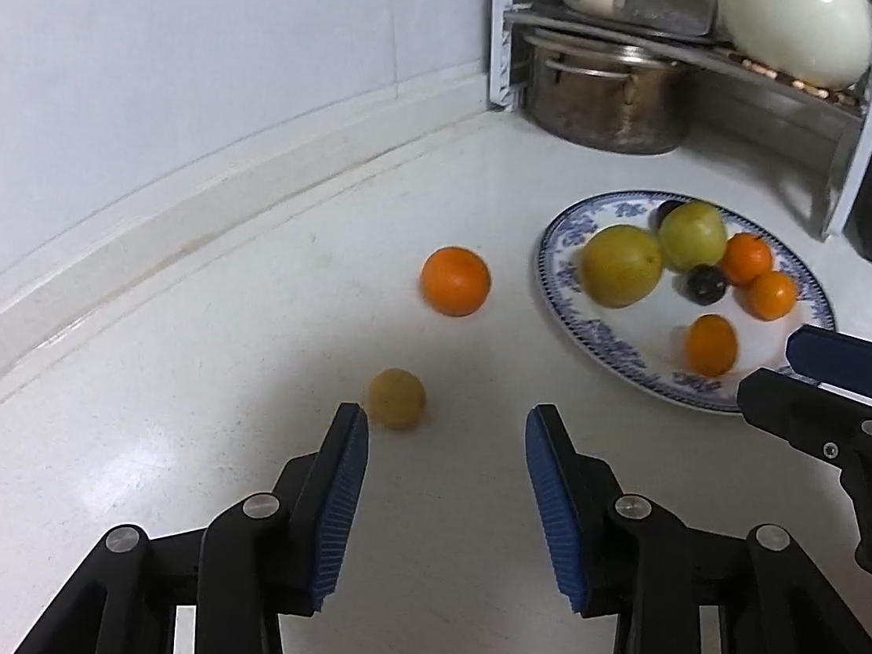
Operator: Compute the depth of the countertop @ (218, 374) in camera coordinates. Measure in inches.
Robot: Roughly 9.8 in
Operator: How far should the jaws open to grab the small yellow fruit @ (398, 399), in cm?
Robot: Roughly 3.0 cm
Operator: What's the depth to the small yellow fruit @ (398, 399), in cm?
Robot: Roughly 21.3 cm
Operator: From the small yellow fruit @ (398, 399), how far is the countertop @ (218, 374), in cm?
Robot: Roughly 11.3 cm
